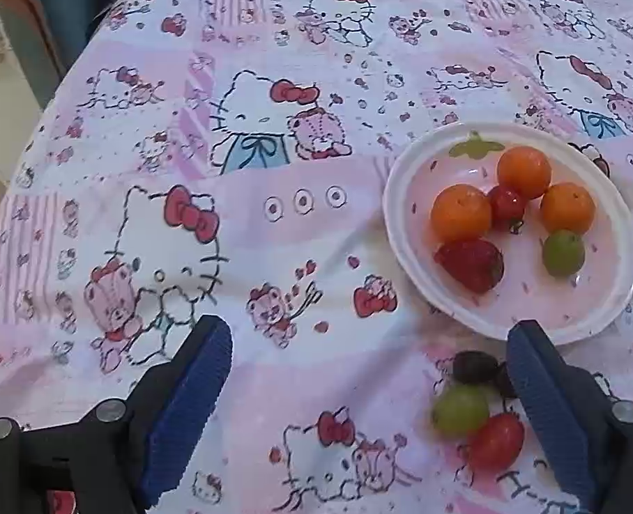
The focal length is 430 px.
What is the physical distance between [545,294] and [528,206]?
75 mm

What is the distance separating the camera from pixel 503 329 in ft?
0.780

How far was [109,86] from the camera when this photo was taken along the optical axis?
1.098 ft

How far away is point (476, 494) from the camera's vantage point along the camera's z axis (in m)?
0.202

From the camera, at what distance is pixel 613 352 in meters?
0.236

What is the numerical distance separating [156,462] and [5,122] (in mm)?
871

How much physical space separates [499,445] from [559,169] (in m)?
0.234

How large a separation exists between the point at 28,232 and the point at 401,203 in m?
0.283

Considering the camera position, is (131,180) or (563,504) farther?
(131,180)

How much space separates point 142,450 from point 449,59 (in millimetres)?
442

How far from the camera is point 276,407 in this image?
0.735ft

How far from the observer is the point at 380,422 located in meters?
0.228

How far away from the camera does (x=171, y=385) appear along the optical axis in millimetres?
88

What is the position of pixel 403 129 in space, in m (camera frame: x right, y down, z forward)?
(0.072, -0.106, 0.340)

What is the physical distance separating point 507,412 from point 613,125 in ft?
0.969

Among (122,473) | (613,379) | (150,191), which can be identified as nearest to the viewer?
(122,473)

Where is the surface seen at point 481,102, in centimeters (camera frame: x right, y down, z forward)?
(14.8, -13.9, 35.1)

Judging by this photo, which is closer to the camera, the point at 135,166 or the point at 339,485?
the point at 339,485

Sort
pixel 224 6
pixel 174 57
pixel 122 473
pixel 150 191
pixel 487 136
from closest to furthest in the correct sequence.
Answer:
pixel 122 473 < pixel 150 191 < pixel 487 136 < pixel 174 57 < pixel 224 6

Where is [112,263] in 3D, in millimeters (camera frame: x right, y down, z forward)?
(-139, 7, 270)

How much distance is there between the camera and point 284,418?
22.0 cm

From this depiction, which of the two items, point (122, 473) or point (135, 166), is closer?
point (122, 473)

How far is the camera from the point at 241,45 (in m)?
0.398
